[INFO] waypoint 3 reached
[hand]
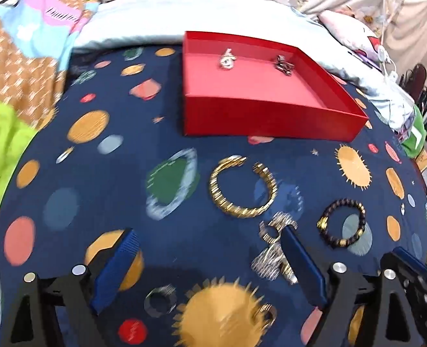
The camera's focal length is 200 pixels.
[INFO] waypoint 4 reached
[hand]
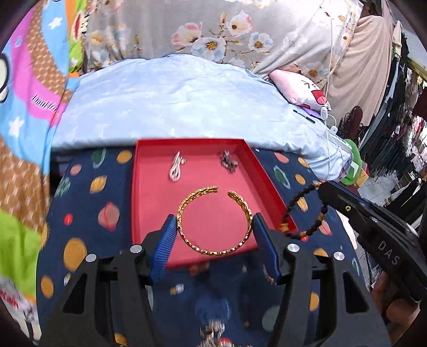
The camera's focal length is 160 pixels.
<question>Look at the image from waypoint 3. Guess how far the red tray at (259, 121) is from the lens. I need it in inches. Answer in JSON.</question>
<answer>{"result_in": 7.7}</answer>
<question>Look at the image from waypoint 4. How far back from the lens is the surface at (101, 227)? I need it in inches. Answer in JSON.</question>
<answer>{"result_in": 8.3}</answer>
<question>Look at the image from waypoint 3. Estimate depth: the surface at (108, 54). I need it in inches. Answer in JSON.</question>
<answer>{"result_in": 12.6}</answer>
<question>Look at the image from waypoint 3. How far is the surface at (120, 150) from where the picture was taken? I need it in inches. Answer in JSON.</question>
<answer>{"result_in": 7.2}</answer>
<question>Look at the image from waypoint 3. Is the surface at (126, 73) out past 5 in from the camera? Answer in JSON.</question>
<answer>{"result": true}</answer>
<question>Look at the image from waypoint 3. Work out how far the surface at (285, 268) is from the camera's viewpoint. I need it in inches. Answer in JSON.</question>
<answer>{"result_in": 5.4}</answer>
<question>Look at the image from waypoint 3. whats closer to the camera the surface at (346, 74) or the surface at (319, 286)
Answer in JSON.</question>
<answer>{"result": "surface at (319, 286)"}</answer>
